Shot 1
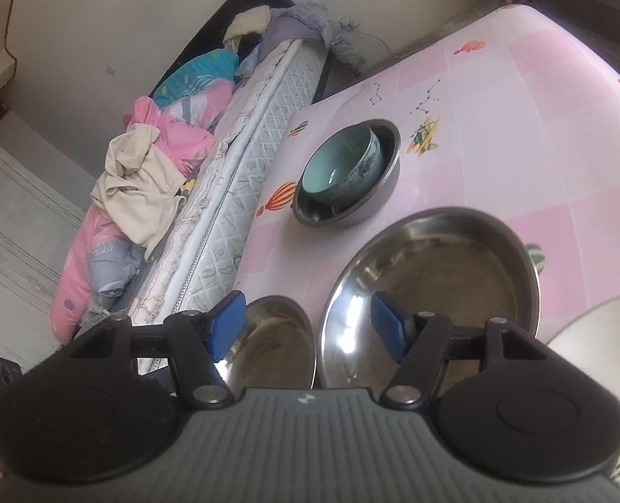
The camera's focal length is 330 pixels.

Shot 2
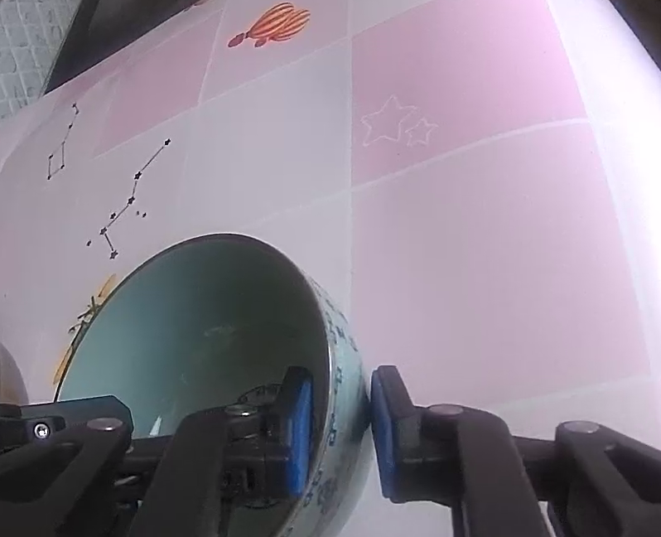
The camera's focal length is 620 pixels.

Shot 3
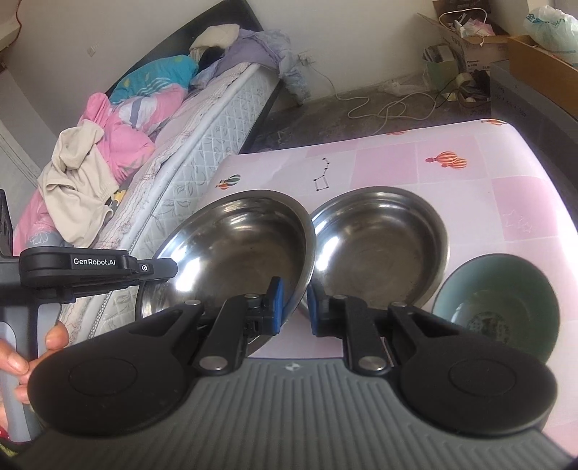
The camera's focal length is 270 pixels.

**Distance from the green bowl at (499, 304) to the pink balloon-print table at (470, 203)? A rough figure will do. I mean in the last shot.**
Looks like 14cm.

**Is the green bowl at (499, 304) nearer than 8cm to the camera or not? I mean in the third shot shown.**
no

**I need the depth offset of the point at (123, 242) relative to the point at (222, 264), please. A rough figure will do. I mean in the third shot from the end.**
About 23cm.

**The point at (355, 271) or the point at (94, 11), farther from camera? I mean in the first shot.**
The point at (94, 11), by depth.

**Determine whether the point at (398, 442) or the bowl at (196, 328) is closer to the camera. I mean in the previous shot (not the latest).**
The point at (398, 442).

